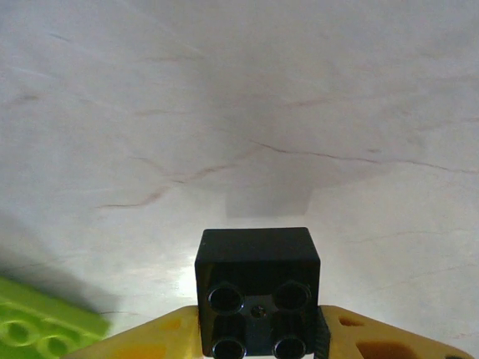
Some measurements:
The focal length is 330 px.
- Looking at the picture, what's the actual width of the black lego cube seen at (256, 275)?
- Just about 0.031 m.
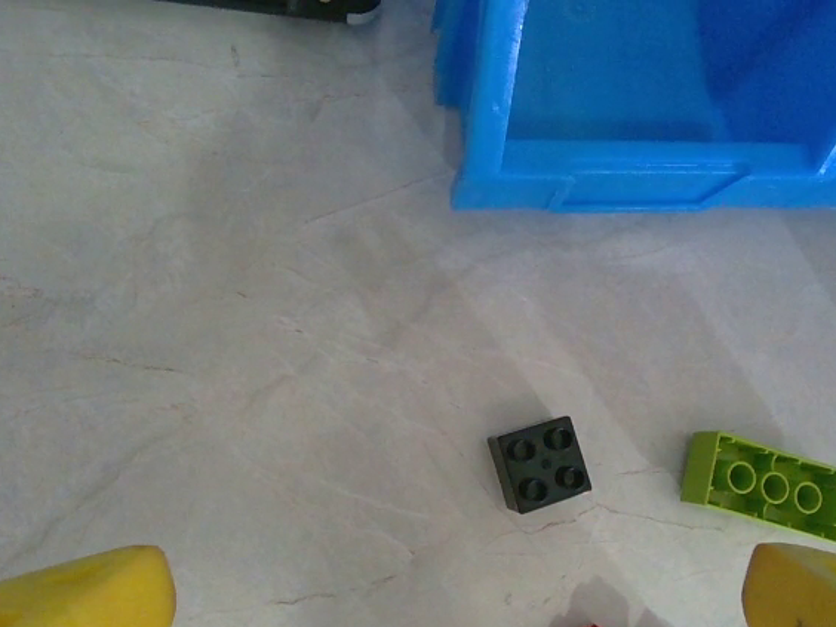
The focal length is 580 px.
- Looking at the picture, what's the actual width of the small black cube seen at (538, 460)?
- Just about 0.033 m.
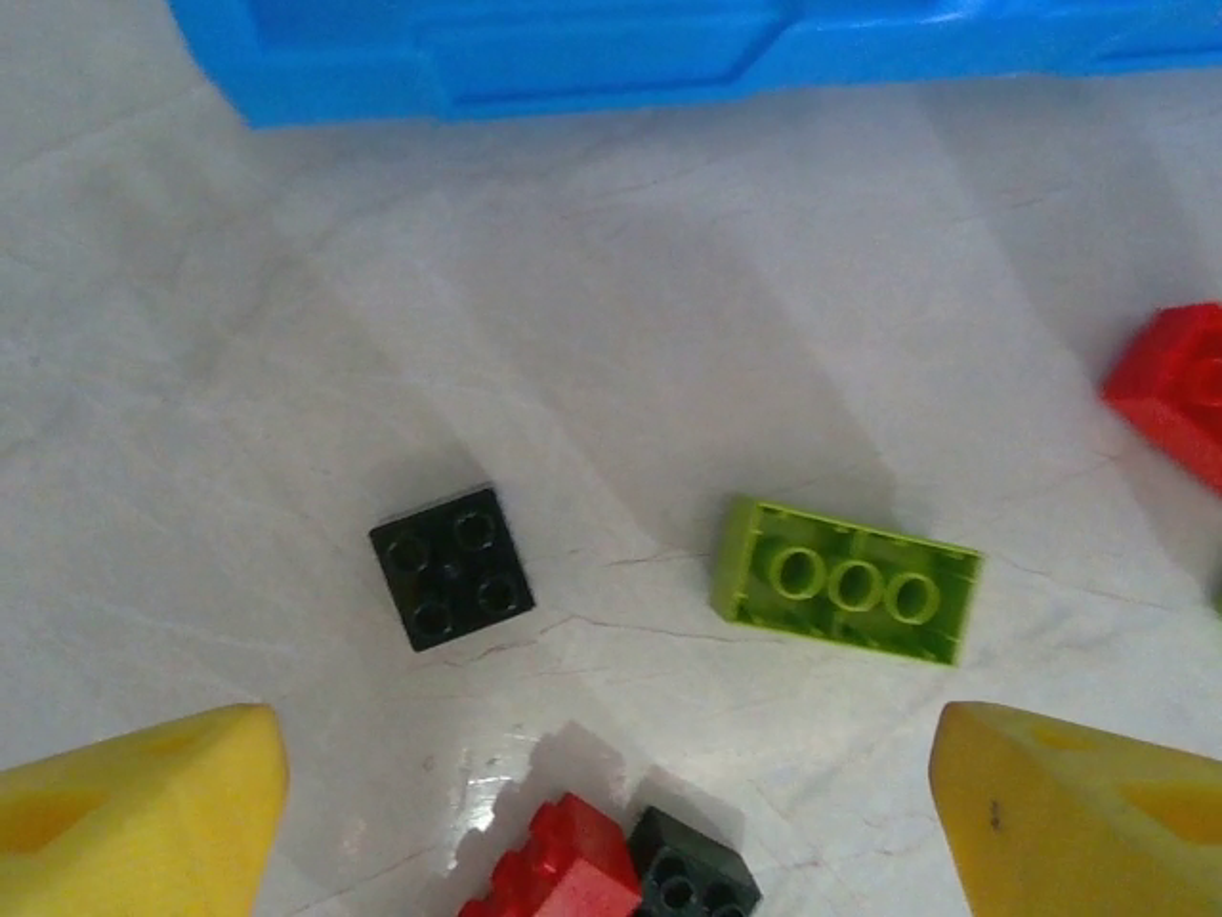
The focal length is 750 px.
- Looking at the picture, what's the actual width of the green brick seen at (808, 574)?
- Just about 0.030 m.
